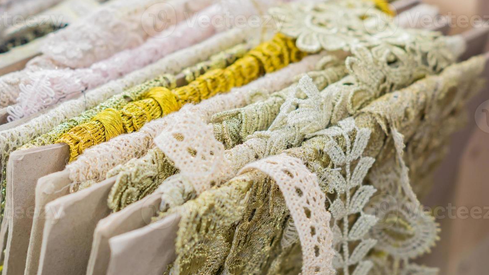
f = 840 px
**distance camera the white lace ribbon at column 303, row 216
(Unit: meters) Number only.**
0.638

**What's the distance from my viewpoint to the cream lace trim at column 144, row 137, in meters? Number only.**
0.672

